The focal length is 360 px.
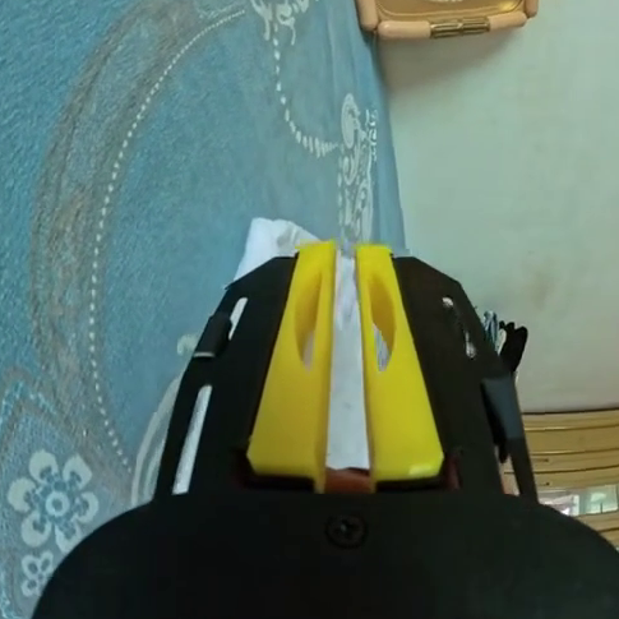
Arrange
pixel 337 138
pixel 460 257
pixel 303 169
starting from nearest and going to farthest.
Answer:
1. pixel 303 169
2. pixel 337 138
3. pixel 460 257

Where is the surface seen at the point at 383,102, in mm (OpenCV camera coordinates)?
(203, -580, 884)

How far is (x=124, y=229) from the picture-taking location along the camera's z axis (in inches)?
6.95

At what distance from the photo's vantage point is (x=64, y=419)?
0.475 ft

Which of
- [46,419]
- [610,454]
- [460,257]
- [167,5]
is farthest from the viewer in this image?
[610,454]

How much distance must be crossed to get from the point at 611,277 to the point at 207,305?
5.953ft

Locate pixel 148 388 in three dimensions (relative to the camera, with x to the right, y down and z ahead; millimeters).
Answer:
(-95, 48, 201)

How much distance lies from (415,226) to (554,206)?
0.562 m

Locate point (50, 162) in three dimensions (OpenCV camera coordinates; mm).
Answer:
(-117, -60, 127)

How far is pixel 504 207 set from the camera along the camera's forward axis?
118.4 centimetres

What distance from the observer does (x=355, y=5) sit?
58.4cm

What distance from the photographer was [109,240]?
16.8 centimetres

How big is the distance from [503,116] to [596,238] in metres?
0.715

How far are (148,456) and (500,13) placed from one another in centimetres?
106.9

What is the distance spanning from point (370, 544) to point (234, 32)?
0.338 m

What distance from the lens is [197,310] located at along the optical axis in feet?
0.803

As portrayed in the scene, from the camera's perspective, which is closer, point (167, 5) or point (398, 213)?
point (167, 5)

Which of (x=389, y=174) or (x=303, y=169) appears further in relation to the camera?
(x=389, y=174)

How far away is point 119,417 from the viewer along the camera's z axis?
0.179 meters

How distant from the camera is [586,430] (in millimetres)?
2265

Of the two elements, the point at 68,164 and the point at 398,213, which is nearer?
the point at 68,164

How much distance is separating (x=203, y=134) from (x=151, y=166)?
0.201 ft

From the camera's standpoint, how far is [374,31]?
0.635m
